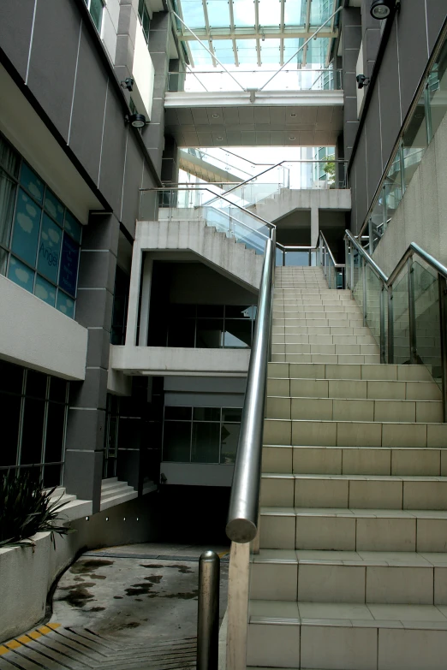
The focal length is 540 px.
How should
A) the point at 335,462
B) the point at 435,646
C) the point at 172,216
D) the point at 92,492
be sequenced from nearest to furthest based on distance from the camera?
the point at 435,646 < the point at 335,462 < the point at 92,492 < the point at 172,216

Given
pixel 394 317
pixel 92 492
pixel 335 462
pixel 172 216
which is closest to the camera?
pixel 335 462

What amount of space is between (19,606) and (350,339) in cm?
527

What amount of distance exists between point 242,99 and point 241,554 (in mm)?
21432

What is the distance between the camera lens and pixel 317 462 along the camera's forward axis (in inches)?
156

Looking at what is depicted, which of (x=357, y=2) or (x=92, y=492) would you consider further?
(x=357, y=2)

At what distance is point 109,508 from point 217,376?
3949 millimetres

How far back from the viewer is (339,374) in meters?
5.66

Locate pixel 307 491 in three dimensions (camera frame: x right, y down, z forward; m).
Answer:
(0.57, 1.06, 3.63)

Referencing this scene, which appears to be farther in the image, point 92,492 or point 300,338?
point 92,492

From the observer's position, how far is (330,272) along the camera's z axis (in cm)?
1376

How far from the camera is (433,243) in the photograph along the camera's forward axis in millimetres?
6426

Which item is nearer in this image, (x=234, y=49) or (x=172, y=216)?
(x=172, y=216)

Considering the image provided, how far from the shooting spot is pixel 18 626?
5555 millimetres

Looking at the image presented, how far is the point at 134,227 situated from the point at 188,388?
706 centimetres

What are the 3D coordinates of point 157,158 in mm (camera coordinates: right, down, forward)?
(-2404, -6475, 19750)

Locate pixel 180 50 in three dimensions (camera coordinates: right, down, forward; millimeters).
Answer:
(-1865, -12259, 23203)

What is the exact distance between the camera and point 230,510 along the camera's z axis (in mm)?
1805

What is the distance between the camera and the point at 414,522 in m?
3.23

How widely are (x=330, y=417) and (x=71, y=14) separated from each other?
8.62m

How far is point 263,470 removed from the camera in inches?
156

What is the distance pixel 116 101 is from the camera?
1212cm

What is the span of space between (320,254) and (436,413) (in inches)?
490
